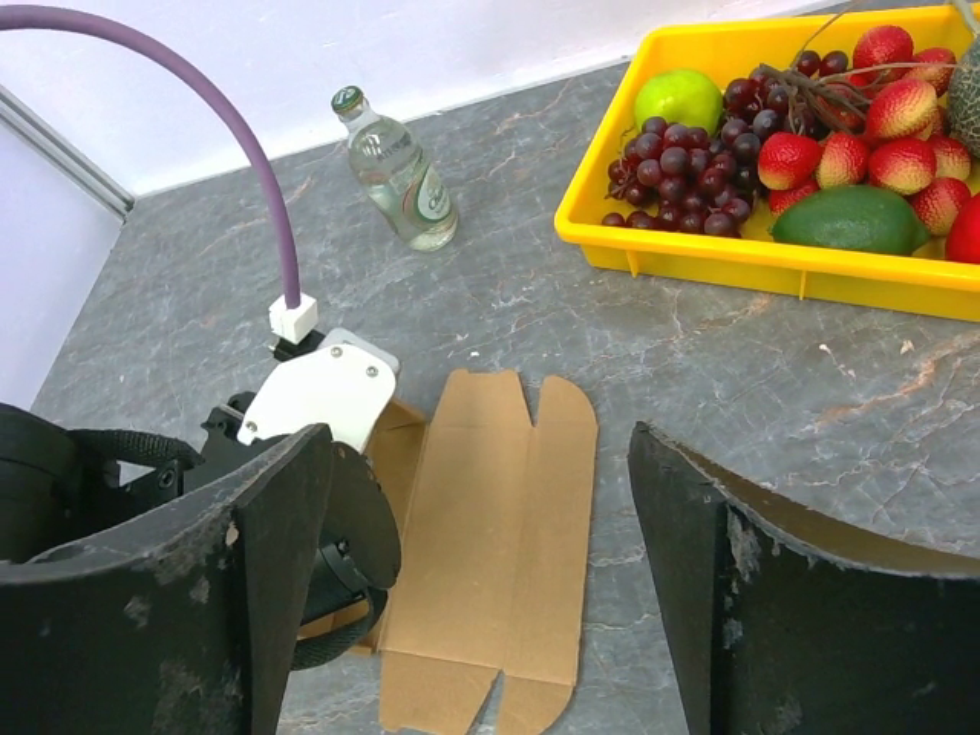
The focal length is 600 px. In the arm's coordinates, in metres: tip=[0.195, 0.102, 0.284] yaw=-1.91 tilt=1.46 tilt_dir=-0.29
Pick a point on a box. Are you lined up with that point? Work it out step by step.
Box: pixel (921, 284)
Where the gripper would land if lowered straight down: (653, 619)
Error right in the image ≈ 0.193 m
Error up in the image ≈ 0.165 m
Image right, in the arm's axes = (cos(yaw), sin(yaw)) = (cos(-1.91), sin(-1.91)) = (-0.333, -0.943)
Image up, in the arm's axes = (-sin(yaw), cos(yaw)) = (0.943, -0.333)
Move = error right * image right + error up * image up = 0.193 * (-0.333, -0.943) + 0.165 * (0.943, -0.333) = (0.091, -0.237) m
New position = tip + move = (0.195, 0.102) + (0.091, -0.237) = (0.286, -0.135) m
Length of the move = sqrt(0.091^2 + (-0.237)^2) = 0.254 m
Lined up (within 0.02 m)? 0.254 >= 0.02, so no
